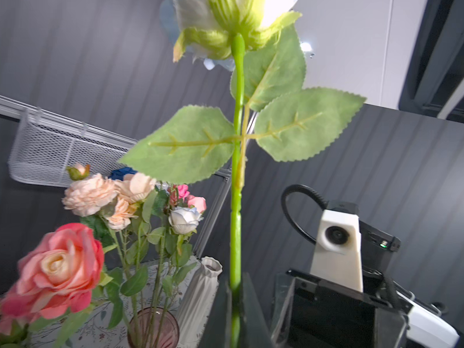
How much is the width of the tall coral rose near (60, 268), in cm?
Edge to edge, the tall coral rose near (60, 268) spans 7.3 cm.

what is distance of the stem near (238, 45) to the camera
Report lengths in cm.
The stem near (238, 45) is at a depth of 9.2 cm.

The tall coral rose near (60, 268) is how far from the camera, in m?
The estimated depth of the tall coral rose near (60, 268) from the camera is 0.177 m.

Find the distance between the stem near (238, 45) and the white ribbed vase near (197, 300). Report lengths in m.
The real-world distance between the stem near (238, 45) and the white ribbed vase near (197, 300) is approximately 0.641 m.

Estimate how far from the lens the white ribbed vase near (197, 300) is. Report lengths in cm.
The white ribbed vase near (197, 300) sits 57.6 cm from the camera.

